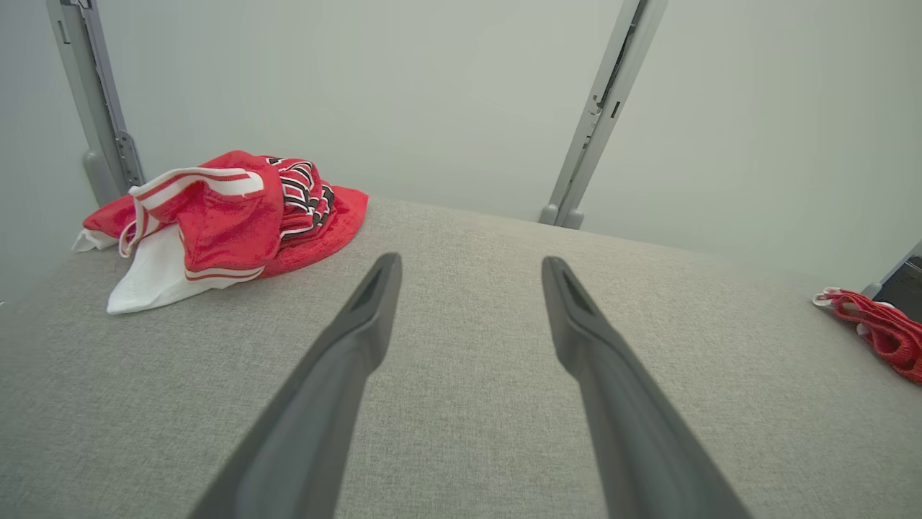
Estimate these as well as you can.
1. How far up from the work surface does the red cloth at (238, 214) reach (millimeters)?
About 100 mm.
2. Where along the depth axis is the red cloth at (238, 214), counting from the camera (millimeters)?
About 238 mm.
